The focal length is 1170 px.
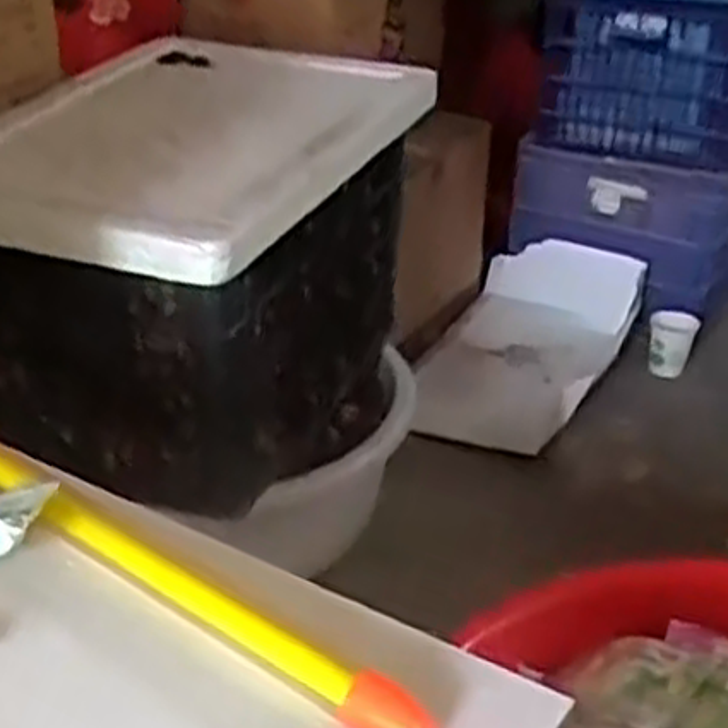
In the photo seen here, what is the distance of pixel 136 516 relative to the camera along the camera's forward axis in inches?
27.21

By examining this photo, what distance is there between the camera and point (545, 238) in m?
1.99

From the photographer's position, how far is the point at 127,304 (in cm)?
106.7

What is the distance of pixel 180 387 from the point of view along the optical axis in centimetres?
113.4

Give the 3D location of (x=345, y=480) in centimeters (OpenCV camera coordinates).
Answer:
(-2.2, 13.4, 133.7)

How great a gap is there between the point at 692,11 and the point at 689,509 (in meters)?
0.73

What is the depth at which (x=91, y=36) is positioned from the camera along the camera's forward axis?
1499 mm

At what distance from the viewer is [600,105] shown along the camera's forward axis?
75.67 inches

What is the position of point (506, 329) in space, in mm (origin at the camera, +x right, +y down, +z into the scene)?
(246, -57, 2070)

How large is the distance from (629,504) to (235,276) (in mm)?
790

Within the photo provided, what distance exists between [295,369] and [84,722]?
636 millimetres

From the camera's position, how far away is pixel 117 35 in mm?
1502

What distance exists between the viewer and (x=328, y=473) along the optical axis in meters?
1.31

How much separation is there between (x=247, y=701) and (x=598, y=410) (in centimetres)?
120.9

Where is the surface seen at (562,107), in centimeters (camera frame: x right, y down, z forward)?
(31.9, -41.0, 196.3)

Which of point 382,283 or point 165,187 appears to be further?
point 382,283

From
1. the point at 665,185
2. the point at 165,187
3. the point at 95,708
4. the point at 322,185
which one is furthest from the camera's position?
the point at 665,185

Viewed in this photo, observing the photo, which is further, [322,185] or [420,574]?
[420,574]

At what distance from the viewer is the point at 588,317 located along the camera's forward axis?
2014mm

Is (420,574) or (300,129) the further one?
(420,574)

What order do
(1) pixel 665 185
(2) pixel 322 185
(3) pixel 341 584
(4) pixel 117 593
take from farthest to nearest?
1. (1) pixel 665 185
2. (3) pixel 341 584
3. (2) pixel 322 185
4. (4) pixel 117 593

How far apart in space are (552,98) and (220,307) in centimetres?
108.2

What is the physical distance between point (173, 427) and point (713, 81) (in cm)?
111.4
